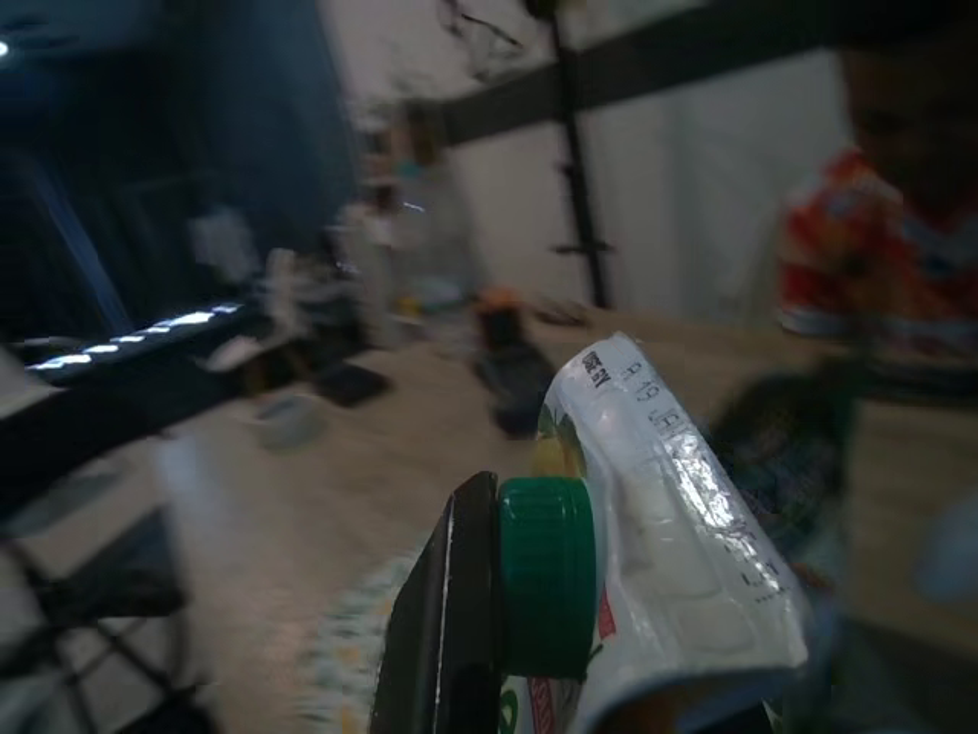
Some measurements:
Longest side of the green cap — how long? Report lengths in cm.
2.5
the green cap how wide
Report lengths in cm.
1.1
